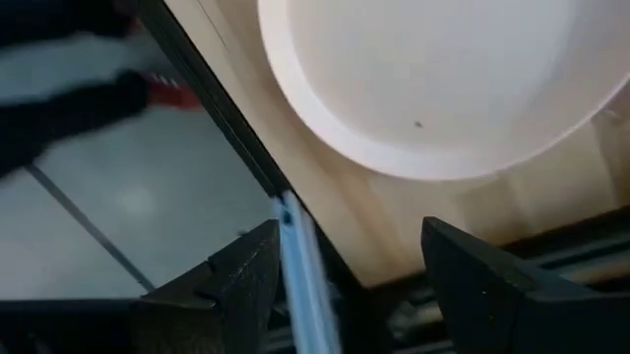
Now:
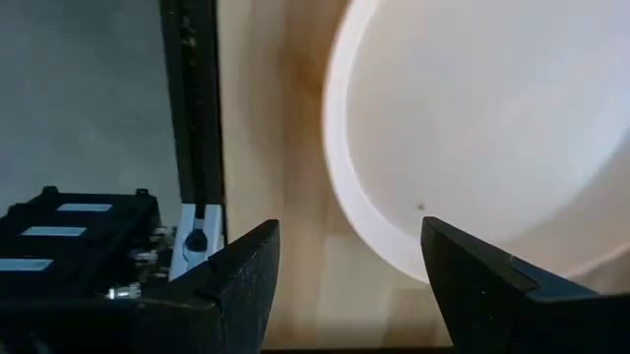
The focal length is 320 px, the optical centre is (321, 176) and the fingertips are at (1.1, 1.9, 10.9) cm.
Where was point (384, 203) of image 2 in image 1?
[389, 136]
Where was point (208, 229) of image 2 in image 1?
[289, 208]
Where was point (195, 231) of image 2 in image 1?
[285, 213]
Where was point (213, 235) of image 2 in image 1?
[293, 211]
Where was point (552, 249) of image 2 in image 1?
[568, 98]
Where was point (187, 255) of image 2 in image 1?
[287, 230]
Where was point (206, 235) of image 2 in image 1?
[290, 213]
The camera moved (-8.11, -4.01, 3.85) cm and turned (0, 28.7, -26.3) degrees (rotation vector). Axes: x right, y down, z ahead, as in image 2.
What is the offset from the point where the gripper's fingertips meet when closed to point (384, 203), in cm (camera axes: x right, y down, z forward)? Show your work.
In image 1: (389, 136)
Lens distortion: small
Without the rotation = (389, 136) rotated by (0, -28.7, 26.3) degrees = (242, 133)
Parallax in x = 242 - 384 = -142 px
Pixels from centre = 242 - 321 = -79 px
Depth = (focal length * move right - pixels from centre * move ahead) / parallax = (320 * (-8.11) - (-79) * 3.85) / (-142) = (-2595.2 - (-304.15)) / (-142) = -2291.05 / (-142) = 16.1 cm
Right of the camera = (x - centre x) * depth / focal length = (384 - 321) * 16.1 / 320 = 3.2 cm
Down from the camera = (y - centre y) * depth / focal length = (203 - 176) * 16.1 / 320 = 1.4 cm
From the fingertips = (right, down, depth) - fingertips = (3.2, 1.4, 16.1) - (1.1, 1.9, 10.9) = (2.1, -0.5, 5.2) cm
Is that point where the fingertips would close? no
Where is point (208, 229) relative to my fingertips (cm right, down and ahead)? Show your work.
In image 1: (289, 208)
Lens distortion: small
Without the rotation = (289, 208) rotated by (0, -28.7, 26.3) degrees = (94, 151)
Parallax in x = 94 - 208 = -114 px
Pixels from centre = 94 - 321 = -227 px
Depth = (focal length * move right - pixels from centre * move ahead) / parallax = (320 * (-8.11) - (-227) * 3.85) / (-114) = (-2595.2 - (-873.95)) / (-114) = -1721.25 / (-114) = 15.1 cm
Right of the camera = (x - centre x) * depth / focal length = (208 - 321) * 15.1 / 320 = -5.3 cm
Down from the camera = (y - centre y) * depth / focal length = (229 - 176) * 15.1 / 320 = 2.5 cm
From the fingertips = (right, down, depth) - fingertips = (-5.3, 2.5, 15.1) - (1.1, 1.9, 10.9) = (-6.4, 0.6, 4.2) cm
Is that point where the fingertips would close? no
